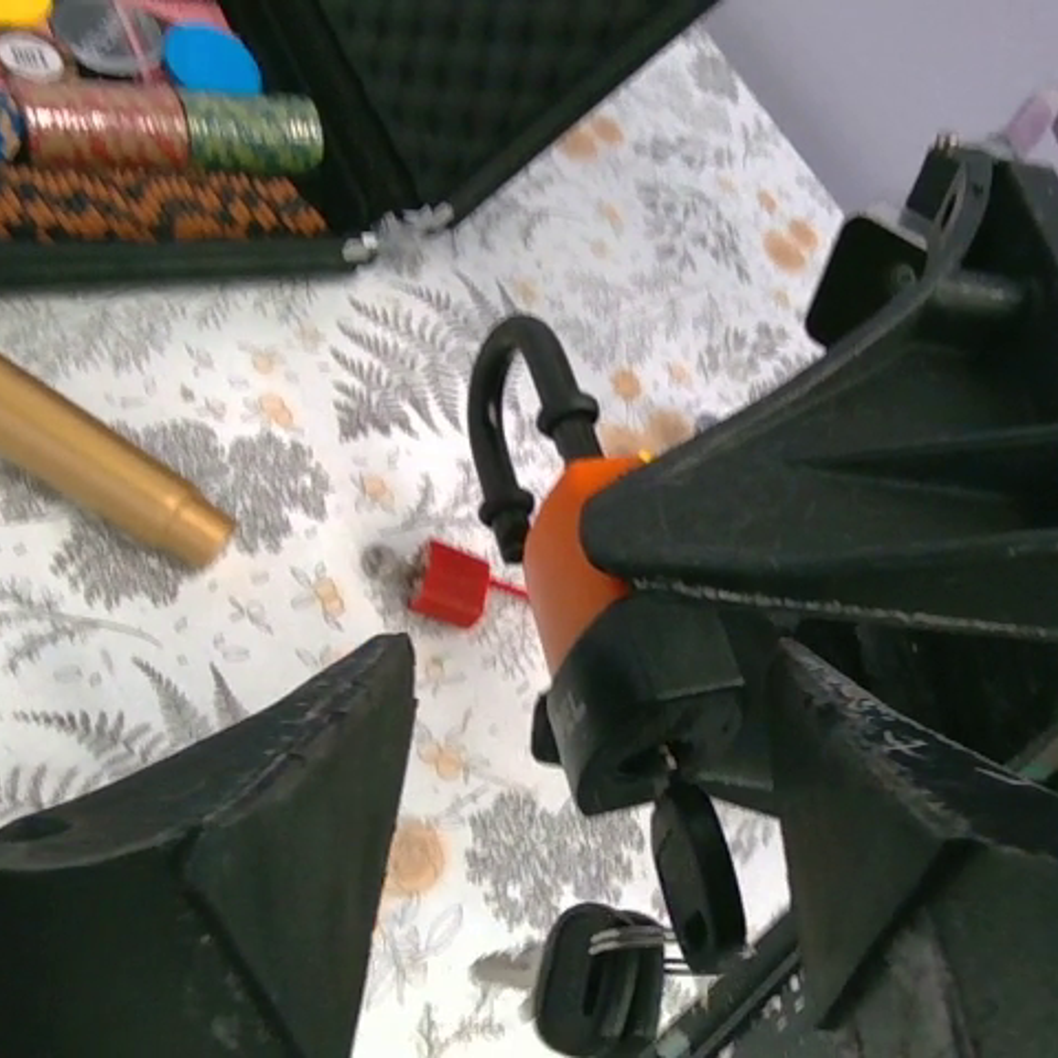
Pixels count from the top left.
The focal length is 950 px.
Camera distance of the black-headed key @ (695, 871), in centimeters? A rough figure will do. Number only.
13
